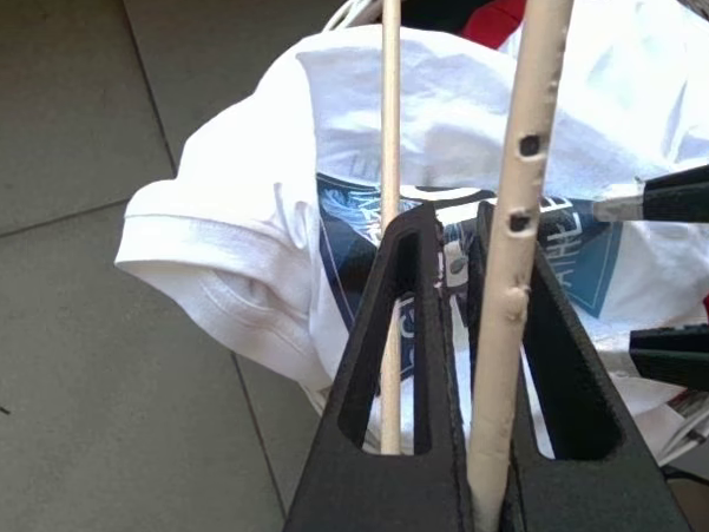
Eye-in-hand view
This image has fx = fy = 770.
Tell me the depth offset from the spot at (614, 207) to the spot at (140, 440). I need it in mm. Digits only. 376
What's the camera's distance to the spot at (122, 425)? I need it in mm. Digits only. 707
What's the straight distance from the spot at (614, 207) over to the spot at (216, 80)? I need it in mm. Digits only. 475
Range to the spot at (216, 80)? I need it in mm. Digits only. 718
